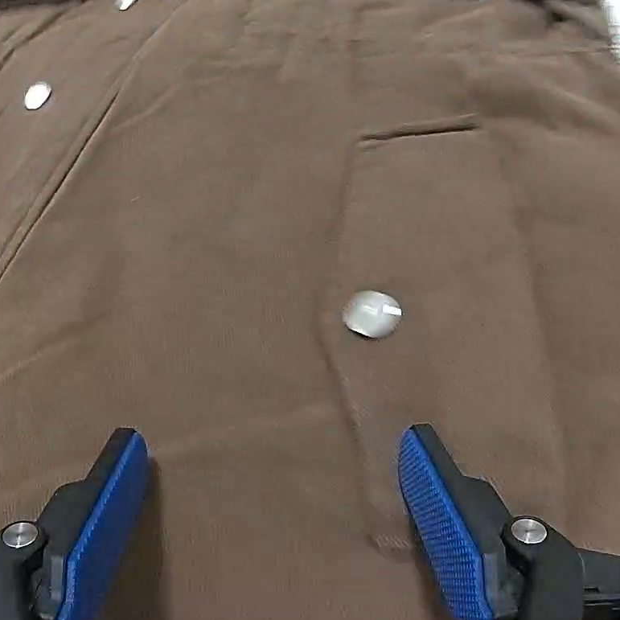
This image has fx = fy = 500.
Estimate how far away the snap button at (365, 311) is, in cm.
15.5
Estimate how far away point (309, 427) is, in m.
0.139
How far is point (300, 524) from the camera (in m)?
0.125
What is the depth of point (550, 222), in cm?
14.6
